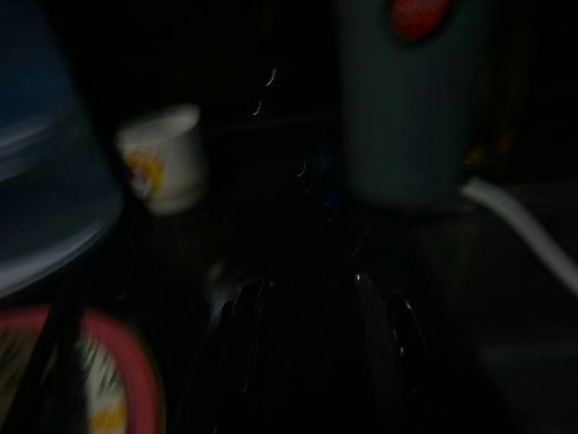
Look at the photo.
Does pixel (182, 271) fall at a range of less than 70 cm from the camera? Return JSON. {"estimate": true}
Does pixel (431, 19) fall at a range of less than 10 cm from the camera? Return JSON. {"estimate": false}
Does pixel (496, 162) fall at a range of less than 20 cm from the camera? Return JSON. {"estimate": false}
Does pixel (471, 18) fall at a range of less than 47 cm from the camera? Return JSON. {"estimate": true}
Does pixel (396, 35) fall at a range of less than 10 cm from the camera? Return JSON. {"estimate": false}
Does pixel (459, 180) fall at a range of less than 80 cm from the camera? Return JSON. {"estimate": true}
